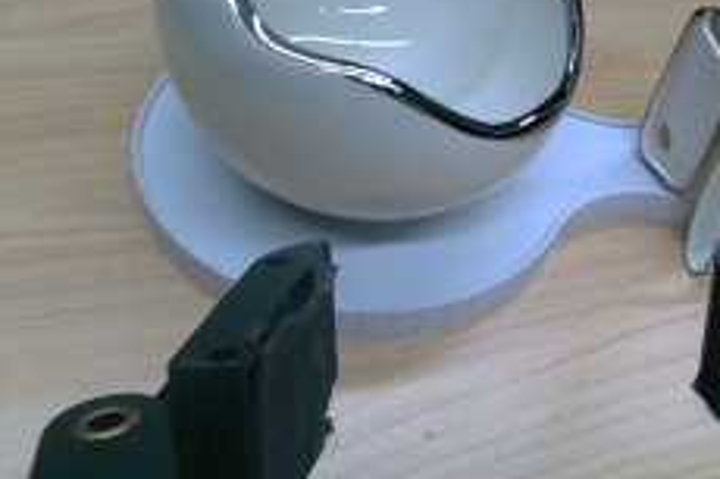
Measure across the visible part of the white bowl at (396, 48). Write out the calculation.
Real size ~ 12.9 cm
Endpoints: (164, 48), (580, 48)
Size in pixels = 580 - 164 = 416 px
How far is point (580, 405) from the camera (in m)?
0.225
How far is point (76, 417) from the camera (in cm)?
6.7
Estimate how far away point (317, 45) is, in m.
0.256
